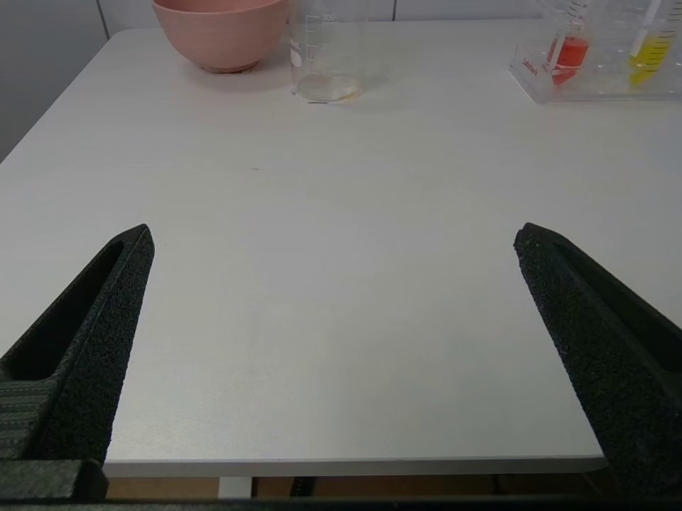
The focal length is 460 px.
the point at (454, 290) depth beyond the point at (561, 467) (centimetres): 6.8
viewer distance to the point at (107, 332) (centimetres): 8.7
distance from the point at (344, 52) to the red tube @ (568, 51) (centimetres): 21.5
proximity winner the point at (148, 315) vs the red tube @ (568, 51): point at (148, 315)
distance camera to the point at (469, 197) (centimetres): 34.9
